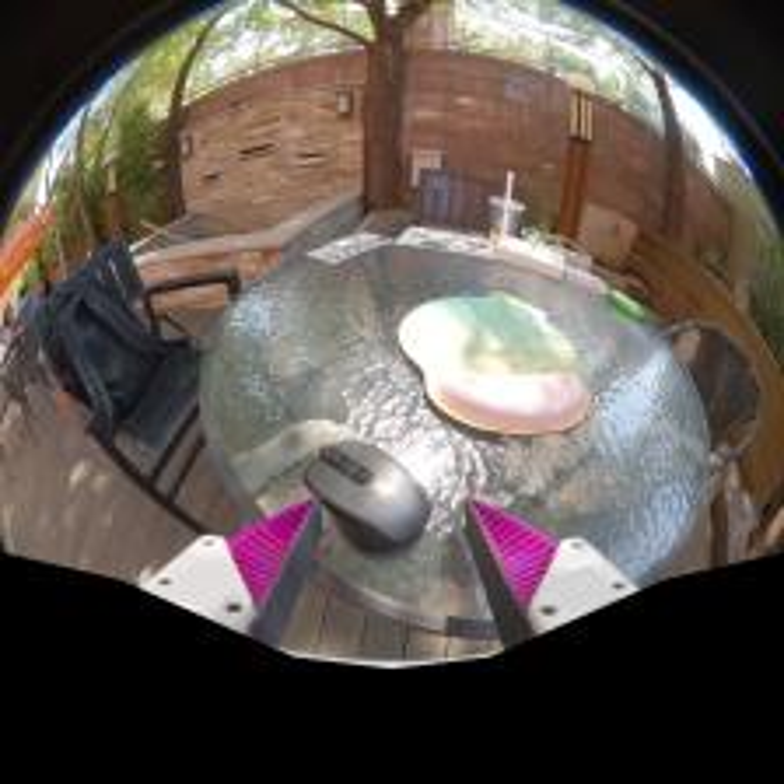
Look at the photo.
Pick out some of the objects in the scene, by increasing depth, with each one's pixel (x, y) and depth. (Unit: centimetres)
pastel mouse pad: [488, 362], 32.0 cm
green marker: [631, 309], 45.8 cm
white box: [523, 253], 54.3 cm
clear cup with straw: [505, 211], 58.8 cm
black wooden chair: [446, 197], 114.1 cm

